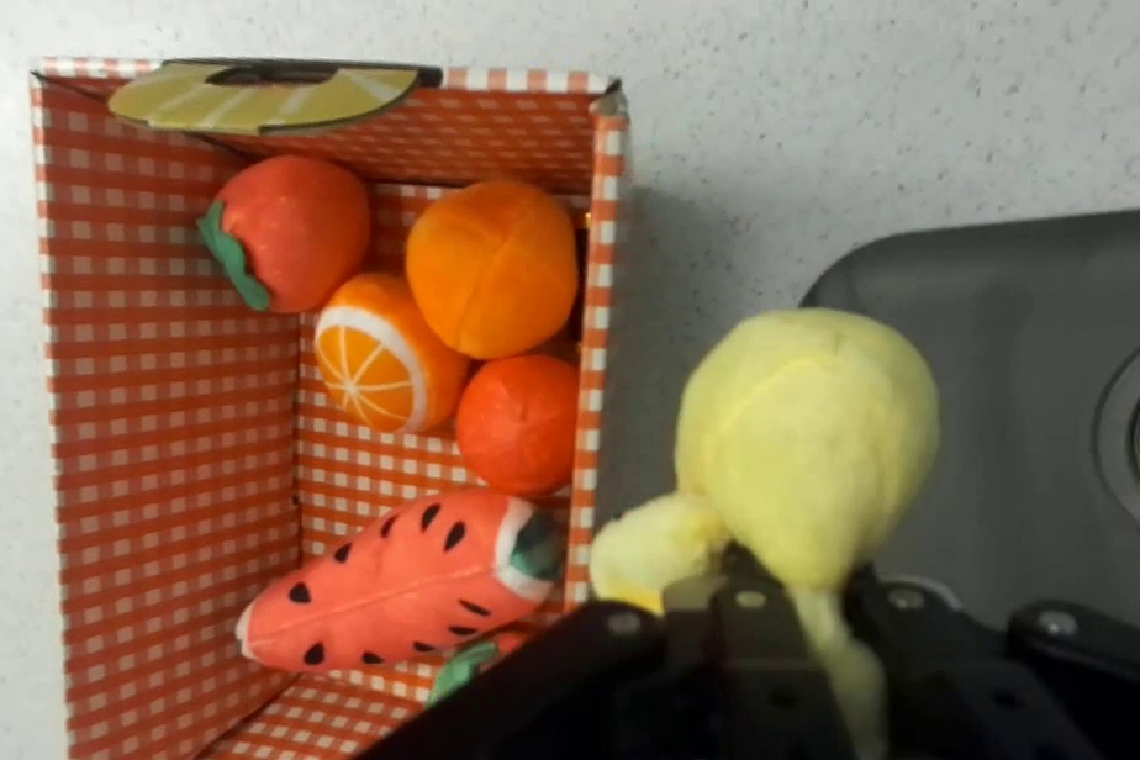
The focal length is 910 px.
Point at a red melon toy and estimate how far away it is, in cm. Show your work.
Pixel: (444, 571)
Endpoints: (373, 522), (427, 652)
Span in the image = √((427 − 373)² + (652 − 522)²) = 141 px
True span ≈ 5.0 cm
Distance = focal length × true span / span in the image = 910 × 5.0 / 141 = 32.3 cm
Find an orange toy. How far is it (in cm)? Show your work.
Pixel: (494, 254)
Endpoints: (466, 187), (526, 349)
Span in the image = √((526 − 466)² + (349 − 187)²) = 173 px
True span ≈ 5.3 cm
Distance = focal length × true span / span in the image = 910 × 5.3 / 173 = 27.9 cm
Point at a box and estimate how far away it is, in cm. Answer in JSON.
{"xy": [220, 476], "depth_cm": 33.6}
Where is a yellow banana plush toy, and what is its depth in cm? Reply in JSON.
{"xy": [806, 415], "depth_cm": 15.3}
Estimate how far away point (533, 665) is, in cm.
11.1
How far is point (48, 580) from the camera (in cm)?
42.9
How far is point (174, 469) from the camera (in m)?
0.316
